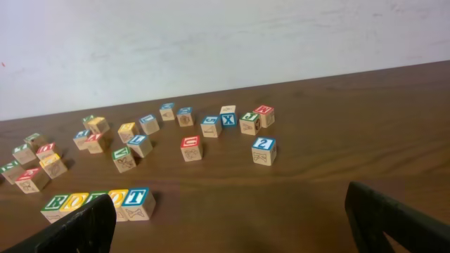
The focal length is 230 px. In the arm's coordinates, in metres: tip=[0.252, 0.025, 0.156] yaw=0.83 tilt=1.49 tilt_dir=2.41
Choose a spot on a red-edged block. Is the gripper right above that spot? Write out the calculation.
Red-edged block: at (191, 141)
Going straight down, the gripper lands: below the picture
Gap right in the picture ≈ -0.075 m
Gap up in the picture ≈ 0.257 m
Picture right, in the arm's axes = (cos(yaw), sin(yaw)) = (cos(0.83), sin(0.83)) = (0.675, 0.738)
Picture up, in the arm's axes = (-sin(yaw), cos(yaw)) = (-0.738, 0.675)
Move = gap right × picture right + gap up × picture up = -0.075 × (0.675, 0.738) + 0.257 × (-0.738, 0.675) = (-0.240, 0.118) m
New position = tip + move = (0.252, 0.025) + (-0.240, 0.118) = (0.012, 0.143) m
Distance to move = √((-0.240)² + 0.118²) = 0.267 m
Lined up (within 0.02 m)? 0.267 ≥ 0.02, so no
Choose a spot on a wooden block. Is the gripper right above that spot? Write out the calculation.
Wooden block: at (264, 145)
Going straight down, the gripper lands: below the picture
Gap right in the picture ≈ 0.042 m
Gap up in the picture ≈ 0.219 m
Picture right, in the arm's axes = (cos(yaw), sin(yaw)) = (cos(0.83), sin(0.83)) = (0.675, 0.738)
Picture up, in the arm's axes = (-sin(yaw), cos(yaw)) = (-0.738, 0.675)
Move = gap right × picture right + gap up × picture up = 0.042 × (0.675, 0.738) + 0.219 × (-0.738, 0.675) = (-0.133, 0.179) m
New position = tip + move = (0.252, 0.025) + (-0.133, 0.179) = (0.119, 0.204) m
Distance to move = √((-0.133)² + 0.179²) = 0.223 m
Lined up (within 0.02 m)? 0.223 ≥ 0.02, so no
